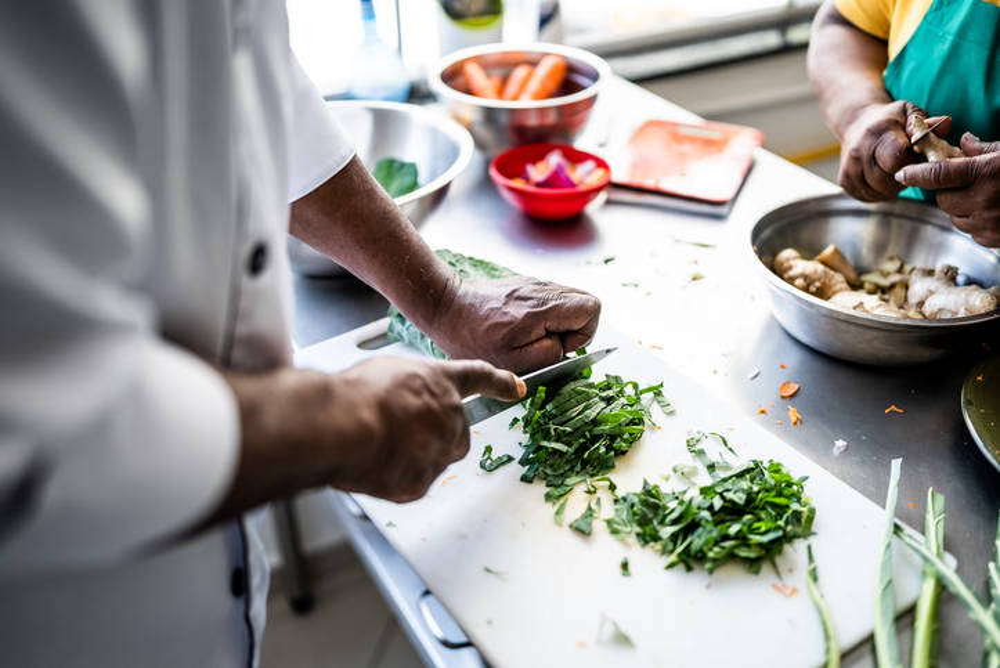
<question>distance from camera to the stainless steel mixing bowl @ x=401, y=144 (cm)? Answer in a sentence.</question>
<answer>Seen from the camera, the stainless steel mixing bowl @ x=401, y=144 lies at a depth of 132.1 cm.</answer>
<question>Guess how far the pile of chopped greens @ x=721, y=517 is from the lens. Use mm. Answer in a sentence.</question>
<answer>Seen from the camera, the pile of chopped greens @ x=721, y=517 lies at a depth of 829 mm.</answer>
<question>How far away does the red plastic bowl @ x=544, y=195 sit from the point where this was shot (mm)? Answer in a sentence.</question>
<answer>From where the picture was taken, the red plastic bowl @ x=544, y=195 is about 1228 mm away.</answer>
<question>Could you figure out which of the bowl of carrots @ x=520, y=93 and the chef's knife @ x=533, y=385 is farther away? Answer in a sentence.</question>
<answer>Between the bowl of carrots @ x=520, y=93 and the chef's knife @ x=533, y=385, the one lying at greater depth is the bowl of carrots.</answer>
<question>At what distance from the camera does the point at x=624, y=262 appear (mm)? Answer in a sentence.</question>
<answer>The range from the camera to the point at x=624, y=262 is 1203 mm.</answer>
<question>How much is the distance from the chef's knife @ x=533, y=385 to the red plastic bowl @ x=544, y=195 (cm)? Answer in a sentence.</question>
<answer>The distance separating the chef's knife @ x=533, y=385 and the red plastic bowl @ x=544, y=195 is roughly 38.2 cm.</answer>
